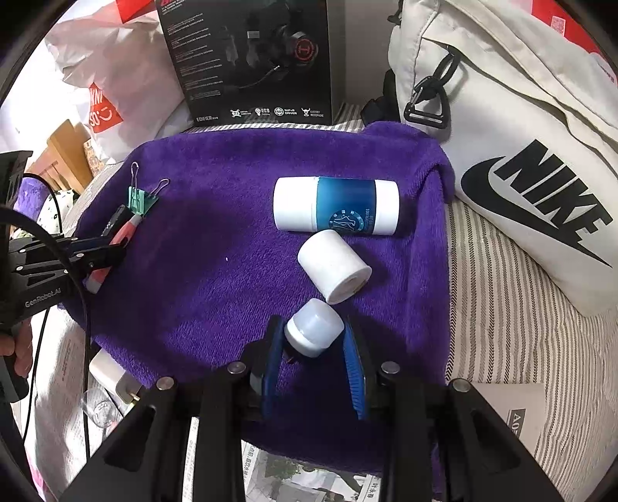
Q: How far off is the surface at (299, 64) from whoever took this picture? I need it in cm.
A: The surface at (299, 64) sits about 18.6 cm away.
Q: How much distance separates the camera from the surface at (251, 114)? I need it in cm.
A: 25.7 cm.
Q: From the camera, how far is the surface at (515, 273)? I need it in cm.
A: 13.9 cm from the camera.
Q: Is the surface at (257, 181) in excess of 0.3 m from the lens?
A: no
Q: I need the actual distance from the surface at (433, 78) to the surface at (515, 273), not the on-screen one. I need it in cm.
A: I get 15.7 cm.
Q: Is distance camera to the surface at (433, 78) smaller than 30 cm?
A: yes
